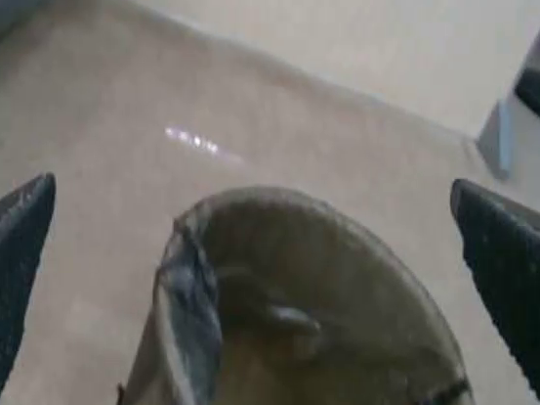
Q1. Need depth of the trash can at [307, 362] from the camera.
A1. 52.7 centimeters

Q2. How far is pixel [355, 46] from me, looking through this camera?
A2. 130.0 centimeters

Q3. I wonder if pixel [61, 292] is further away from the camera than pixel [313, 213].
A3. Yes

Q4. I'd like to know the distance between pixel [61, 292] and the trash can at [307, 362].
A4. 32.8 centimeters

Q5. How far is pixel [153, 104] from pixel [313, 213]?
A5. 60.7 centimeters

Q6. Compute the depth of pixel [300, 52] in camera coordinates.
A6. 130.3 centimeters

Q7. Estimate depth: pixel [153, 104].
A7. 97.8 centimeters

